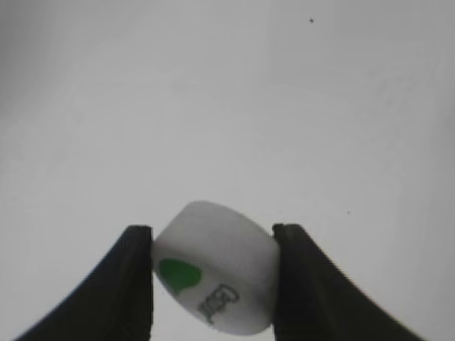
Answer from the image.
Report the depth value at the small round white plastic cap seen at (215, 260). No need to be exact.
10 centimetres

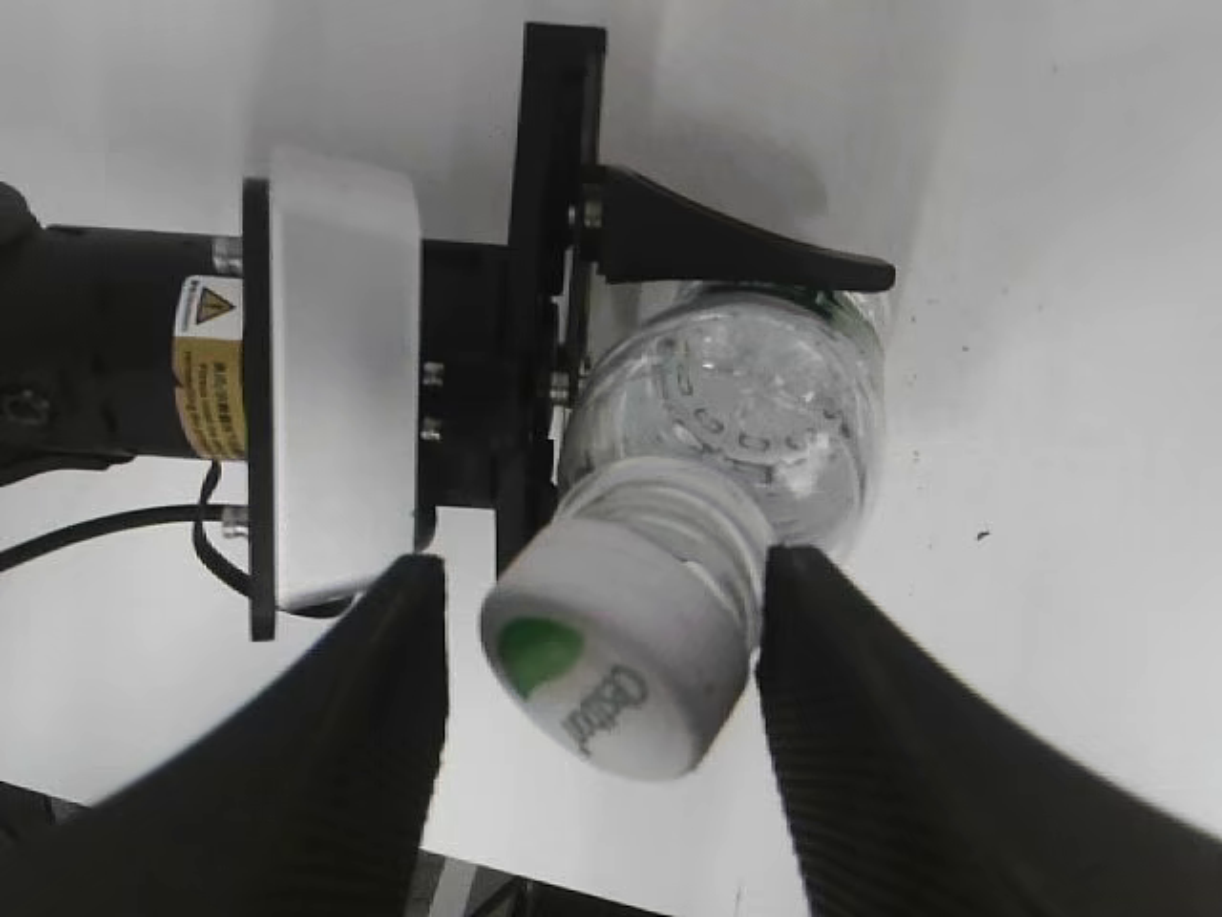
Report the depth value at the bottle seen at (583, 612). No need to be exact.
11 centimetres

